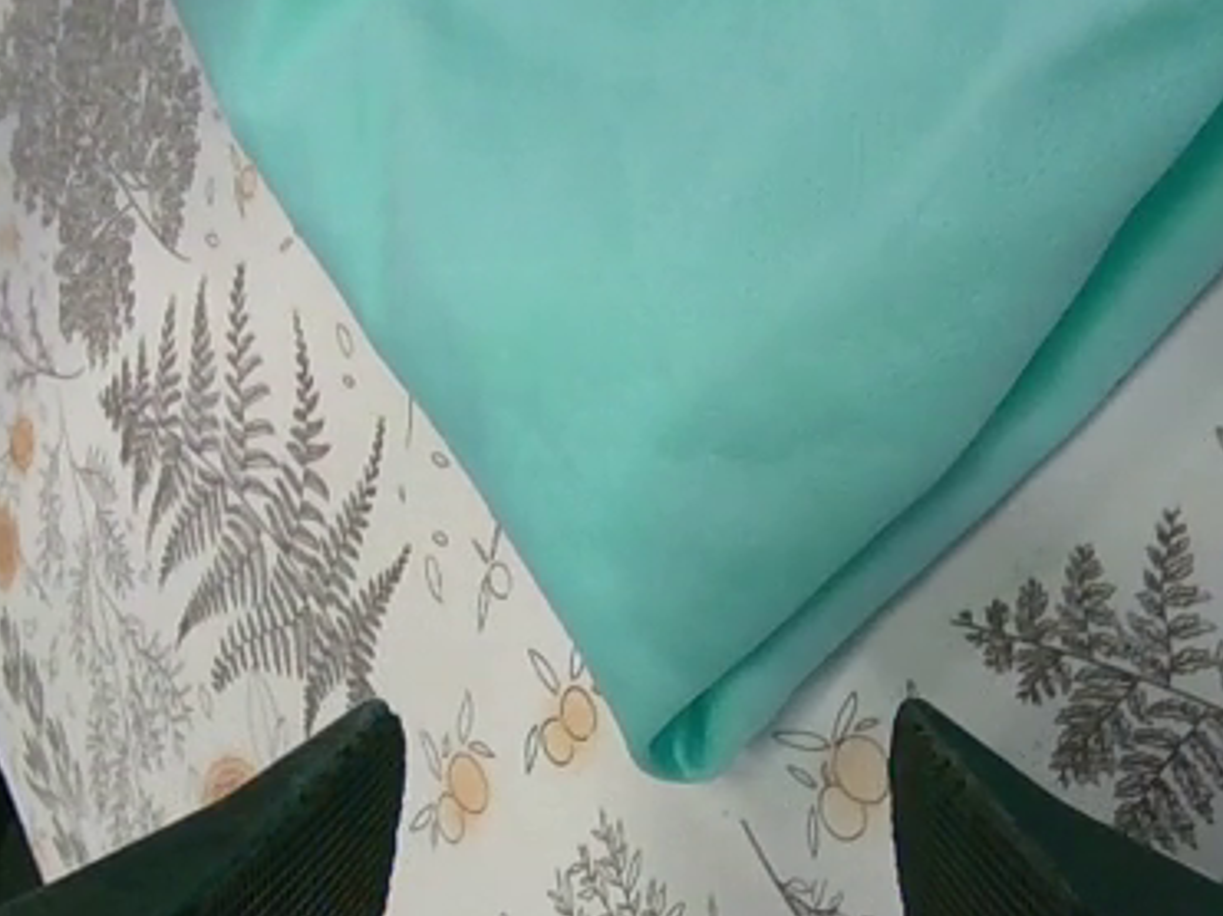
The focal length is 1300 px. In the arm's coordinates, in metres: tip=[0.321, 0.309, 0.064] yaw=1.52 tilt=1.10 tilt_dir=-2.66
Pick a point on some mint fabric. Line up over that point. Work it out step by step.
Mint fabric: pixel (759, 133)
Where the gripper would land: (888, 697)
Error right in the image ≈ -0.003 m
Error up in the image ≈ 0.075 m
Image right, in the arm's axes = (cos(yaw), sin(yaw)) = (cos(1.52), sin(1.52)) = (0.051, 0.999)
Image up, in the arm's axes = (-sin(yaw), cos(yaw)) = (-0.999, 0.051)
Move = error right · image right + error up · image up = -0.003 · (0.051, 0.999) + 0.075 · (-0.999, 0.051) = (-0.075, 0.001) m
New position = tip + move = (0.321, 0.309) + (-0.075, 0.001) = (0.246, 0.310) m
Length of the move = √((-0.075)² + 0.001²) = 0.075 m
Lined up before moving (within 0.02 m)? 0.075 ≥ 0.02, so no
